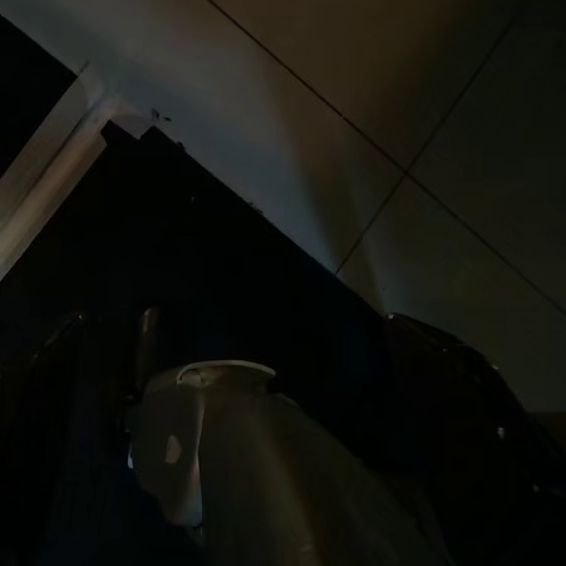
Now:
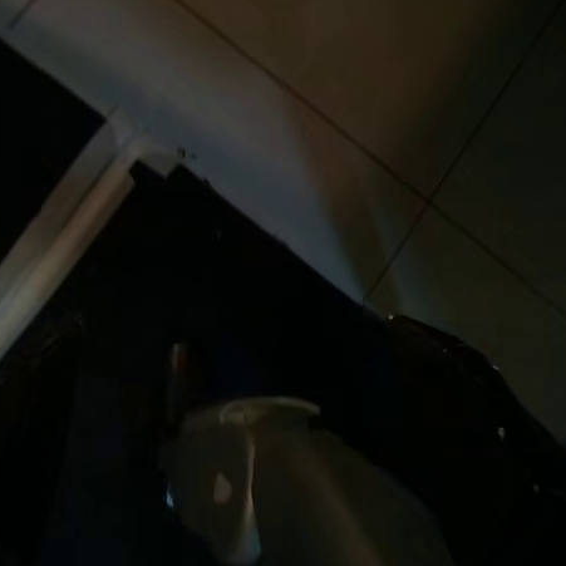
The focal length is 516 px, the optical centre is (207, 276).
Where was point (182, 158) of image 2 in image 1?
[156, 120]
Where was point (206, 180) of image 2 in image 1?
[180, 143]
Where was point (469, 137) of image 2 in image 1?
[450, 107]
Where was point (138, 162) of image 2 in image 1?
[110, 123]
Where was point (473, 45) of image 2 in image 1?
[458, 13]
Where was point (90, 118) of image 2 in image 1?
[61, 74]
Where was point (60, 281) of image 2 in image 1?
[29, 244]
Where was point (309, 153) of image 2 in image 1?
[286, 119]
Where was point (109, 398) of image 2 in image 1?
[78, 363]
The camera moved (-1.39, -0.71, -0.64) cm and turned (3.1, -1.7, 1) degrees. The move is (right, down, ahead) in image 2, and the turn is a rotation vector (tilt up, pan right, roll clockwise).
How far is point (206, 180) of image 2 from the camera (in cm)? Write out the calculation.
Same point in image 1: (180, 143)
Lens distortion: small
With the camera's turn undone = (180, 143) rotated by (-3.1, 1.7, -1) degrees = (194, 173)
Disparity in x = 194 − 206 = -12 px
Pixels from centre = 194 − 207 = -13 px
Depth = (focal length × move right − pixels from centre × move ahead) ÷ disparity = (516 × (-1.39) − (-13) × (-0.64)) ÷ (-12) = (-717.24 − 8.32) ÷ (-12) = -725.56 ÷ (-12) = 60.5 cm
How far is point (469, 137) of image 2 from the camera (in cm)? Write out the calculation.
Same point in image 1: (450, 107)
Lens distortion: small
With the camera's turn undone = (450, 107) rotated by (-3.1, 1.7, -1) degrees = (462, 131)
Disparity in x = 462 − 469 = -7 px, too small to triangulate
Depth by eye ≈ 72.9 cm
